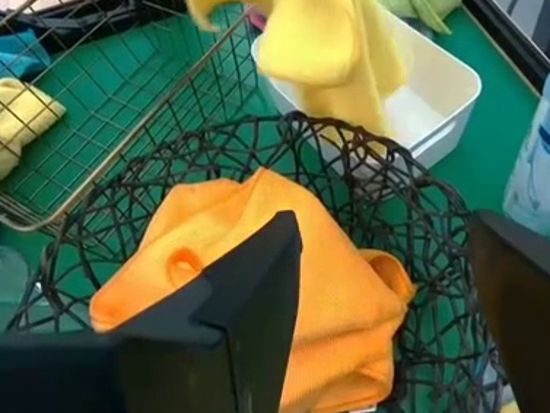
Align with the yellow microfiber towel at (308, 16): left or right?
left
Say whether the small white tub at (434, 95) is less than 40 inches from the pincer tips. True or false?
true
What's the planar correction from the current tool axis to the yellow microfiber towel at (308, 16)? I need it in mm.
left 27 millimetres and up 38 millimetres
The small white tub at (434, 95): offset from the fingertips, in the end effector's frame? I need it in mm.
right 86 millimetres, down 51 millimetres and forward 373 millimetres
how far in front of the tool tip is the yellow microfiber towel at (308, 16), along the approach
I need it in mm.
184 millimetres
